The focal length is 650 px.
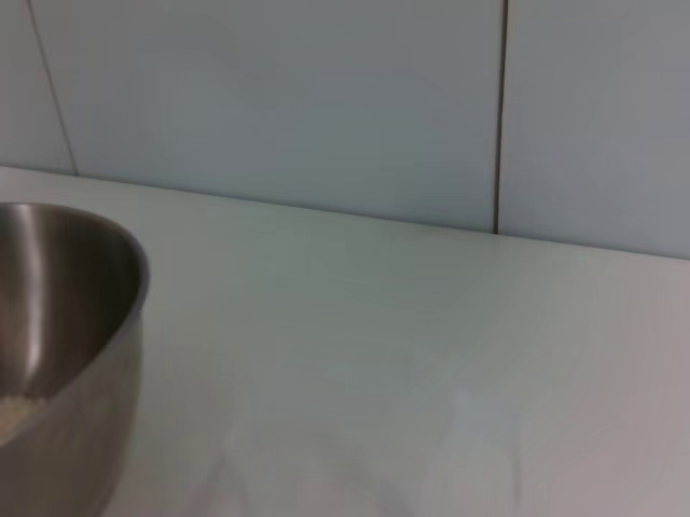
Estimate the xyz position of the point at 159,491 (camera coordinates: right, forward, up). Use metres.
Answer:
(-0.079, 0.269, -0.095)

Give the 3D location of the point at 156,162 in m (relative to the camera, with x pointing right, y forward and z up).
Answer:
(-0.170, 0.571, 0.085)

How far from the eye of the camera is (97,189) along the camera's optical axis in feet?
1.933

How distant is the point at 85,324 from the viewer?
1.001 feet

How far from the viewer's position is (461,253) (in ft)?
1.437

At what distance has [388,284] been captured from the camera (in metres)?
0.406

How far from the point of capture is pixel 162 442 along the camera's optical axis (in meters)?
0.295

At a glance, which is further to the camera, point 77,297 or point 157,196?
point 157,196

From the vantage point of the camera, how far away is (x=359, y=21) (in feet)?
1.405

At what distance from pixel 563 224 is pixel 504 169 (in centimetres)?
5.3

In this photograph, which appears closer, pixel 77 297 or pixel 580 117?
pixel 77 297

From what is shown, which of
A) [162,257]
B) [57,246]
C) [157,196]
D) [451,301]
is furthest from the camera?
[157,196]

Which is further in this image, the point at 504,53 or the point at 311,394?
the point at 504,53

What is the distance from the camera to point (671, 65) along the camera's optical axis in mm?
362

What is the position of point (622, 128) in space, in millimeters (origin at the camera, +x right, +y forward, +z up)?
(160, 389, 78)

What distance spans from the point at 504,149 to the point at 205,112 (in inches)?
9.43

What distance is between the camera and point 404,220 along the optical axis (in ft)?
1.595

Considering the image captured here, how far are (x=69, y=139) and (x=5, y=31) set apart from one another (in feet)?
0.340

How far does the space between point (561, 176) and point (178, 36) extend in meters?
0.299

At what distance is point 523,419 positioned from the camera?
293 mm

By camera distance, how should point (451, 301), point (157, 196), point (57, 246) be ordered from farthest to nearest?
1. point (157, 196)
2. point (451, 301)
3. point (57, 246)

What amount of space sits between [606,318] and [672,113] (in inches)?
4.84

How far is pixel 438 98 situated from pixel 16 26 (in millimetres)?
383
